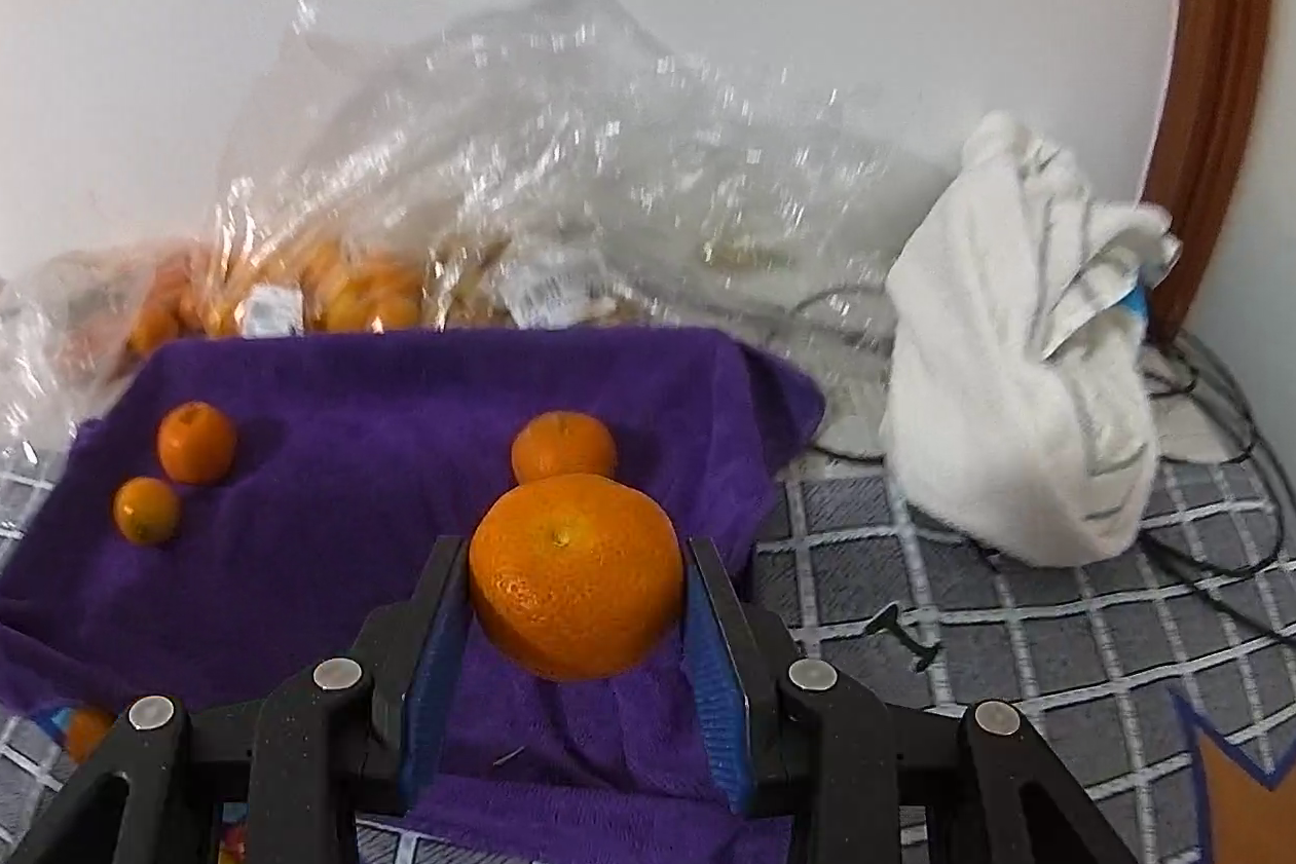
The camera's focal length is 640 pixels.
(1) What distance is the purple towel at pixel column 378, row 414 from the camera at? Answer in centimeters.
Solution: about 30.7 cm
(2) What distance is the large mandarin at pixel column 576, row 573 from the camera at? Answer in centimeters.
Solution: about 10.1 cm
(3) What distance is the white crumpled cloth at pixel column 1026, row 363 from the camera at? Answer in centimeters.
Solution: about 18.9 cm
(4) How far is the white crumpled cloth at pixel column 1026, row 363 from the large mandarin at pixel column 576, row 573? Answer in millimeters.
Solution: about 190 mm
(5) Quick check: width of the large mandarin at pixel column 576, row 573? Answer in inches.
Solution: about 1.5 in
